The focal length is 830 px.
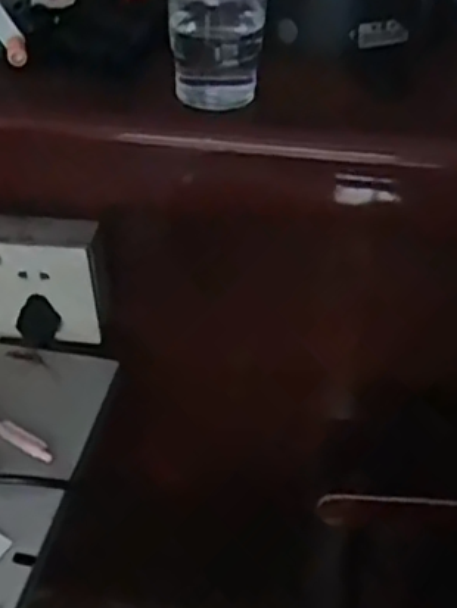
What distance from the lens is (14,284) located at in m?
0.622

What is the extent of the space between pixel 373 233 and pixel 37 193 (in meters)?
0.298

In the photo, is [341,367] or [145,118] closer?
[145,118]

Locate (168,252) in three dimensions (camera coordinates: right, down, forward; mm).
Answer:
(-52, -45, 726)

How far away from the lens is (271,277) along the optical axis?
69.6 cm

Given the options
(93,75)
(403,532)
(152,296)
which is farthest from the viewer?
(152,296)

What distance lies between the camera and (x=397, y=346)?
2.185 ft

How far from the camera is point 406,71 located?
0.514 m

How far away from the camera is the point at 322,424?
0.761m

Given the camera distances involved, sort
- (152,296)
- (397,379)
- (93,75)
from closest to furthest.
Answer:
(93,75), (397,379), (152,296)

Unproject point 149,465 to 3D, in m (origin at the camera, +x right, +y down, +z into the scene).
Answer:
(-0.079, 0.162, 0.842)

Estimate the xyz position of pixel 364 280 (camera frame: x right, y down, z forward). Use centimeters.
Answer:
(10.6, -1.9, 64.6)

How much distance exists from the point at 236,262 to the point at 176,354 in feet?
0.411

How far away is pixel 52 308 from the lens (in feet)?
2.069

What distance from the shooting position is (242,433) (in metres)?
0.798

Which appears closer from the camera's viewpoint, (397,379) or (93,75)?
(93,75)

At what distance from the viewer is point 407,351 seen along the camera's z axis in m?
0.662

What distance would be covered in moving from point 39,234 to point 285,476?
346 mm

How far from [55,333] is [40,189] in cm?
14.7

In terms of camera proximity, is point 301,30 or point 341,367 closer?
point 301,30

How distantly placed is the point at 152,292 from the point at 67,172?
0.131 m

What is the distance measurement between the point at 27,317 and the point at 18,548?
0.194 meters

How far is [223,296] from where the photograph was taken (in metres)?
0.733
